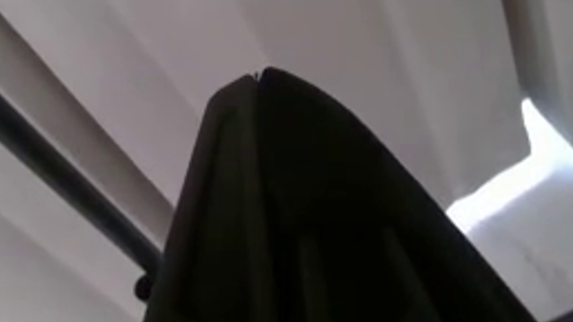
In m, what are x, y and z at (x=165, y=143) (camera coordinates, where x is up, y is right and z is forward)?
(0.024, -0.161, 0.947)

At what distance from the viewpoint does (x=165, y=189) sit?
3.332 ft

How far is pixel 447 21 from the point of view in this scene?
93.4cm

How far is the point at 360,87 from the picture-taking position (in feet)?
3.149

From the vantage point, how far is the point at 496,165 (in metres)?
1.207

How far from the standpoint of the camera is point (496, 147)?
46.15 inches

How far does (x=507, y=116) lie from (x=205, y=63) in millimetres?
509

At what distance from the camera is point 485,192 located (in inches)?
50.09

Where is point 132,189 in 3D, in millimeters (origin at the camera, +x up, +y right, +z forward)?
(-41, -219, 1011)

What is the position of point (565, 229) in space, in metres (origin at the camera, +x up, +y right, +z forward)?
(-0.112, 0.455, 1.267)

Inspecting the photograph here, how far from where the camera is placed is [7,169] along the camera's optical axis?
0.888 metres

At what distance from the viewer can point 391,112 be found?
1.017 m

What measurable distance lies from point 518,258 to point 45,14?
0.885m

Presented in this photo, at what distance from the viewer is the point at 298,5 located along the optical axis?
2.698 ft

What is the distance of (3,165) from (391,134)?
0.531m
